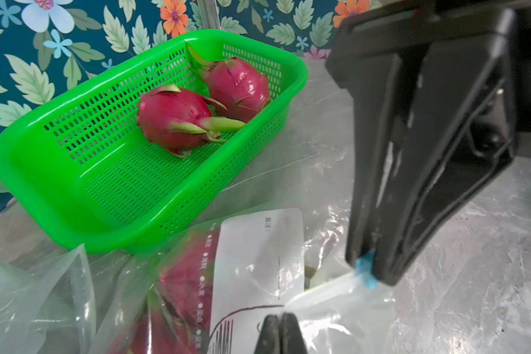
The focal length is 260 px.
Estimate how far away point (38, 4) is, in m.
0.373
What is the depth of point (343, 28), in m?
0.120
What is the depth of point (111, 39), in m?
0.479
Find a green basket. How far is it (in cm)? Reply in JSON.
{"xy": [43, 170], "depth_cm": 34.2}
